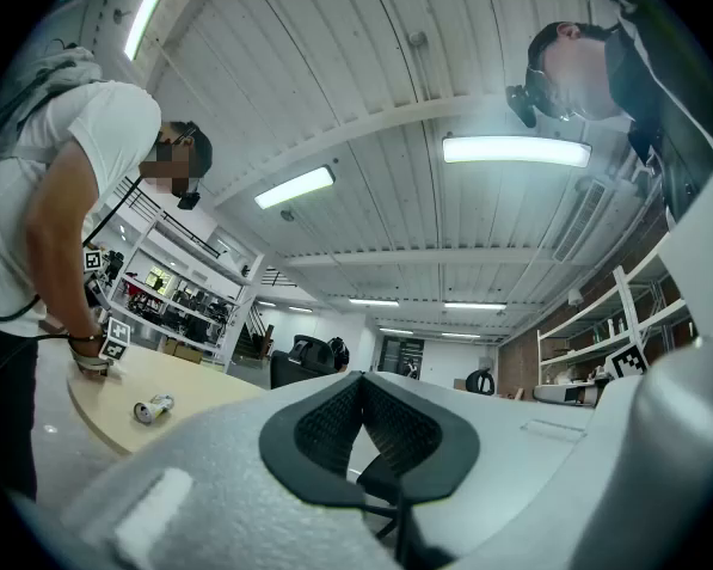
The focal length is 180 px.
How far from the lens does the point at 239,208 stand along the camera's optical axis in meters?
2.622

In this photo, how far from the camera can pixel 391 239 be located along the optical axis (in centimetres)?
260.4

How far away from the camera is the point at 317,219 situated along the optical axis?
8.393 feet

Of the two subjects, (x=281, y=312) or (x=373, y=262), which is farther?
(x=281, y=312)

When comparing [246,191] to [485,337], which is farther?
[485,337]

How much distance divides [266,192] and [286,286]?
432.4 cm

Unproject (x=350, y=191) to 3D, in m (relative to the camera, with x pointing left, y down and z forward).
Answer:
(0.072, -1.111, 2.000)

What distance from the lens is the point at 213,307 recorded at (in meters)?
2.310

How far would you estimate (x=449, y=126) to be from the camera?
1.089 m

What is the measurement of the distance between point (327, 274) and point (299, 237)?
1223 mm

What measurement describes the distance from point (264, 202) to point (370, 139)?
140.6cm

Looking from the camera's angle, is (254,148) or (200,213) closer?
(254,148)

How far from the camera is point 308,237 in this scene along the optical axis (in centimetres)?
302.1

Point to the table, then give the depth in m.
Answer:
(206, 392), 0.571 m

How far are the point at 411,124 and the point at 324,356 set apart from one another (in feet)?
6.168

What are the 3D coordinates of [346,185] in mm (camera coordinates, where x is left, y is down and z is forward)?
(113, -1155, 1936)

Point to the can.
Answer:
[154,410]

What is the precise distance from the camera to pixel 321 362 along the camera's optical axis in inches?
36.56

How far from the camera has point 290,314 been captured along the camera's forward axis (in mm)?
5972
